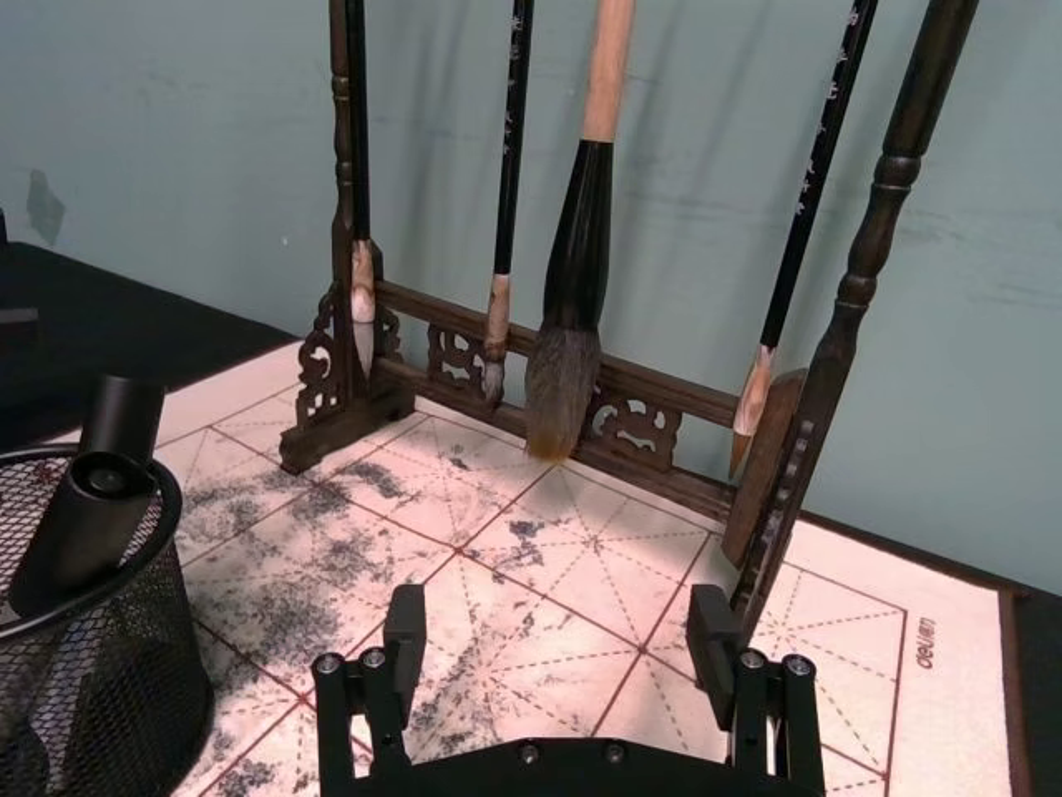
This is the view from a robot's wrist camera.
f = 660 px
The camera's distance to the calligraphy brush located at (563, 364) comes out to 27.7cm.
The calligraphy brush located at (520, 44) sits 25.1cm from the camera.
